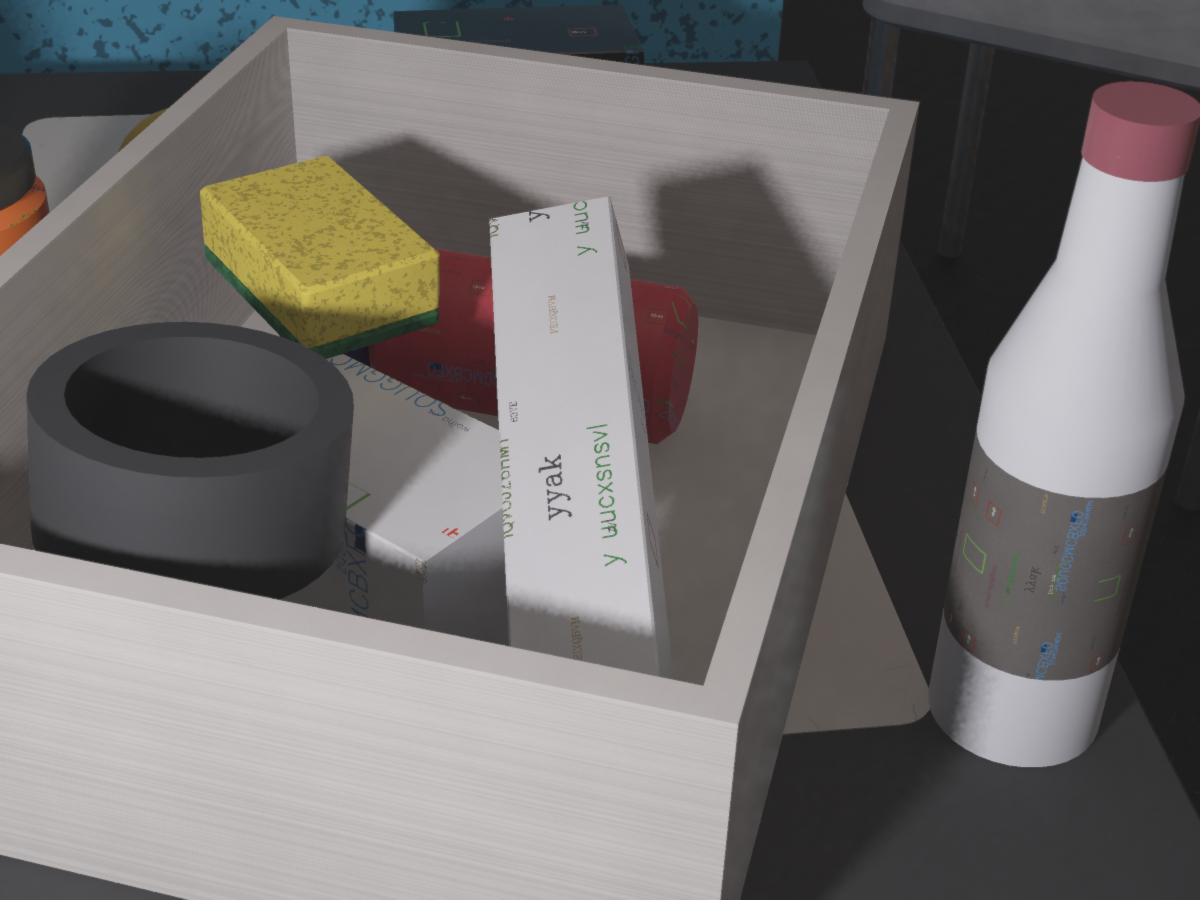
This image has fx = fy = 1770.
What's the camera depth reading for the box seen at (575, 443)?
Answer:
~56.7 cm
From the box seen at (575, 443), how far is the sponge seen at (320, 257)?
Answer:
~14.9 cm
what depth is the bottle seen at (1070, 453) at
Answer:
~53.3 cm
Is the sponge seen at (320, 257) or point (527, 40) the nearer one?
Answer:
the sponge seen at (320, 257)
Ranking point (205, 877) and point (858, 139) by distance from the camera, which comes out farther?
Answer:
point (858, 139)
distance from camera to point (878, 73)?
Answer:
~169.9 cm
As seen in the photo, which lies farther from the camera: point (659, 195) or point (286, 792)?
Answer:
point (659, 195)
